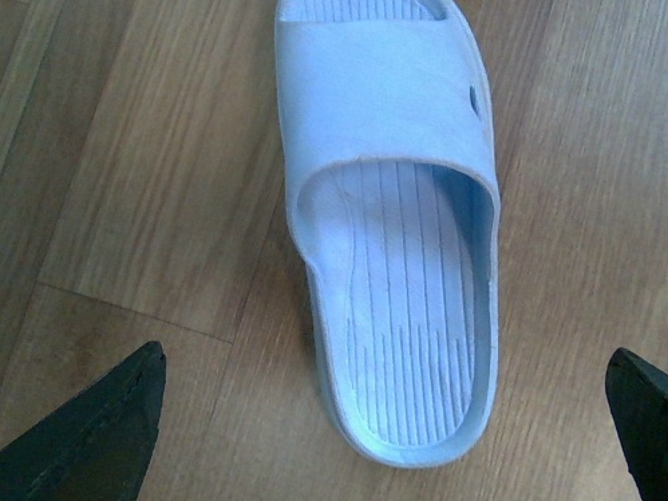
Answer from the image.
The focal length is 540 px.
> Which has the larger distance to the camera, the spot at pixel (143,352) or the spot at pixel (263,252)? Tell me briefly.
That would be the spot at pixel (263,252).
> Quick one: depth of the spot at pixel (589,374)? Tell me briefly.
Roughly 9.8 inches from the viewpoint.
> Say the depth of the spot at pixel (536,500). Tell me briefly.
I'd say 9.6 inches.
